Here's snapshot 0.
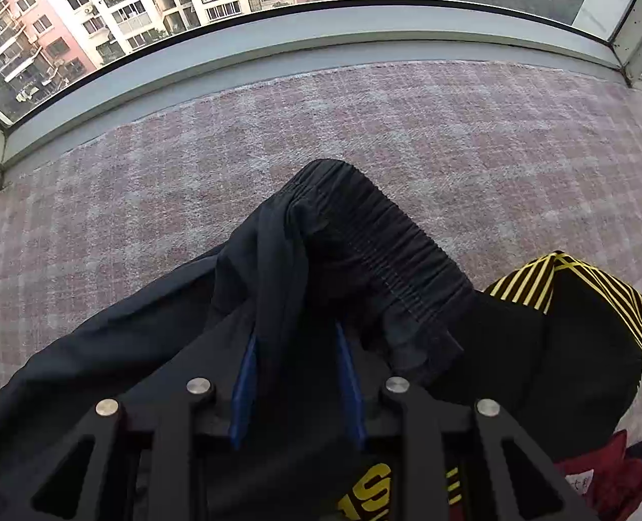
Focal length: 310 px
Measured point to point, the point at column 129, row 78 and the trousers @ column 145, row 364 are 30.8cm apart.
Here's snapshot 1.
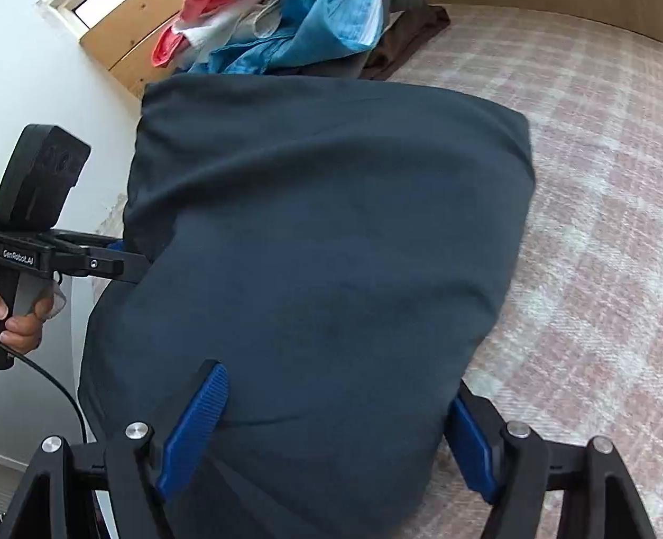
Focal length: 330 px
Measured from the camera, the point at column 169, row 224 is 16.7cm away.
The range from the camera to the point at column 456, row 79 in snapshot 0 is 24.6cm.
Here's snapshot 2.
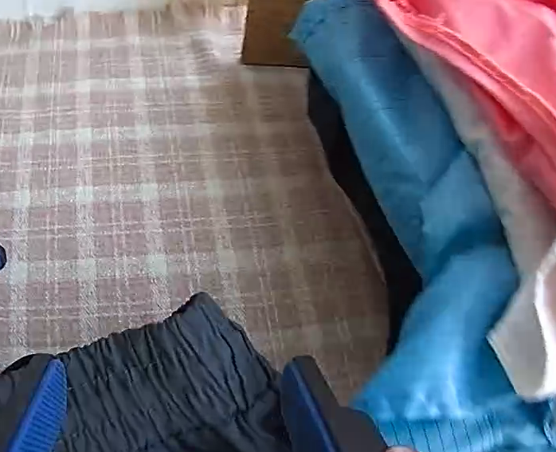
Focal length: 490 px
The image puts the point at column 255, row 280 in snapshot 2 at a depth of 24.4cm.
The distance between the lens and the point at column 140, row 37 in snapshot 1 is 35.3cm.
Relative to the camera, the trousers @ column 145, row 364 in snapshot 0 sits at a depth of 15.1cm.
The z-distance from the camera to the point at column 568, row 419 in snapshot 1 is 8.6cm.
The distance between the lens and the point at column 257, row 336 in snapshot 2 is 23.0cm.
